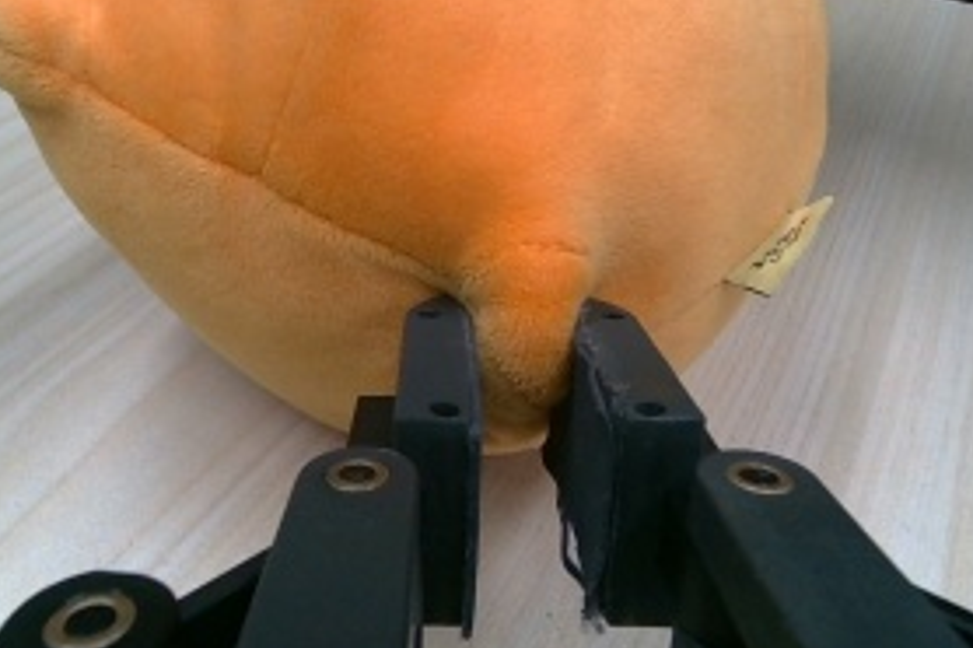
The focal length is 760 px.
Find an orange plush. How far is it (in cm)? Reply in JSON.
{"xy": [379, 103], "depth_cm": 10.1}
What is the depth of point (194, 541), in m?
0.13
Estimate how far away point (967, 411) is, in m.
0.16
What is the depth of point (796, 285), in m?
0.19
